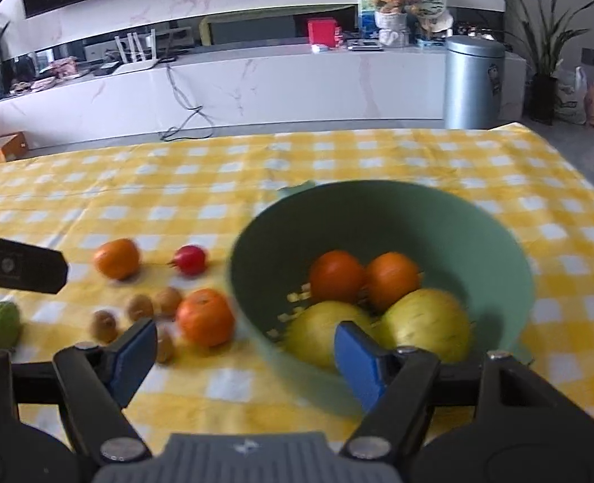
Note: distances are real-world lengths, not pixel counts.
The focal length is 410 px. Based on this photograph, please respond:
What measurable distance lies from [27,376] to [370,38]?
1.974 m

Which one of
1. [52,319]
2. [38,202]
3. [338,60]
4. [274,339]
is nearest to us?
[274,339]

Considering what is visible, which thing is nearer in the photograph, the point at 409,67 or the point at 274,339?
the point at 274,339

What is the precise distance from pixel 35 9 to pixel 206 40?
0.924 metres

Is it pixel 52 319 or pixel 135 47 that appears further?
pixel 135 47

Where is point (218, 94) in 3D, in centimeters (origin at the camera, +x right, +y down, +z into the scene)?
(-33.1, -63.6, 172.6)

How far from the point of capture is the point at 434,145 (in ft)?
1.894

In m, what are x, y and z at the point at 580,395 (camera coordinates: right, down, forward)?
(0.208, 0.111, 0.238)

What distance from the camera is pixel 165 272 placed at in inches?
15.12

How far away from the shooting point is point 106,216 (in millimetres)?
470

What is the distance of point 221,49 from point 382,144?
1.503 meters

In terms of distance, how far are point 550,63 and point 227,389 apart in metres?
2.081

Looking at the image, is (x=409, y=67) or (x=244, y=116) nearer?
(x=409, y=67)

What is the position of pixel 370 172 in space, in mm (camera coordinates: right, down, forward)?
(93, -84, 514)

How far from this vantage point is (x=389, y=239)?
34.9cm

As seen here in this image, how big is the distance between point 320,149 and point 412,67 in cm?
130.1

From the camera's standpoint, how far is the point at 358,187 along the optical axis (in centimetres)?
33.6

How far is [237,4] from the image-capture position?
5.610 feet

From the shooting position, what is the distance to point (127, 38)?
1.755 m

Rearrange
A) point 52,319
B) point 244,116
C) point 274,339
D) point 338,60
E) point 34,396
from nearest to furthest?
point 34,396 → point 274,339 → point 52,319 → point 338,60 → point 244,116

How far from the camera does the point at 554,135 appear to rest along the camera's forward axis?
1.627m

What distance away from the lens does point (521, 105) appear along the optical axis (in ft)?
5.567

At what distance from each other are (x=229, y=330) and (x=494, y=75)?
1.529 m
